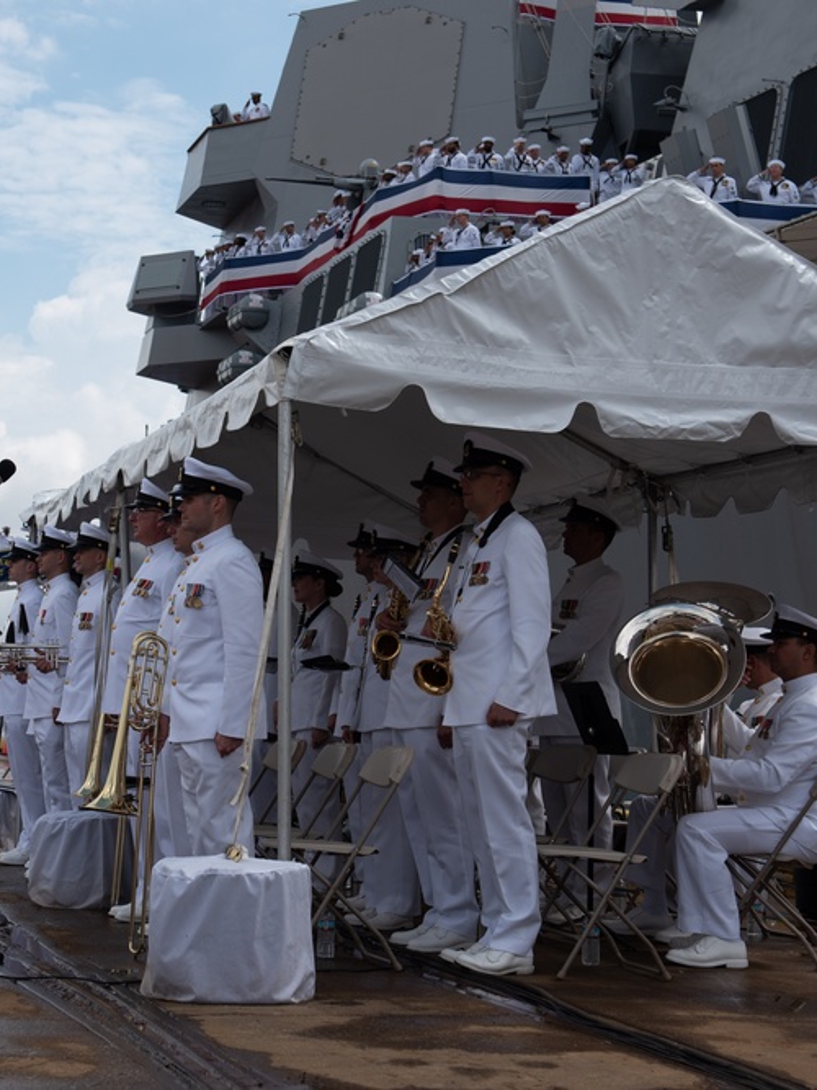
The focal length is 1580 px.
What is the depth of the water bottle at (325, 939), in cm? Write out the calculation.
Edges: (326, 913), (326, 961)
Real span ≈ 20.0 cm
Span in pixels = 961 − 913 = 48 px
Distance from the camera = focal length × real span ÷ span in pixels = 1580 × 20.0 ÷ 48 = 658.3 cm
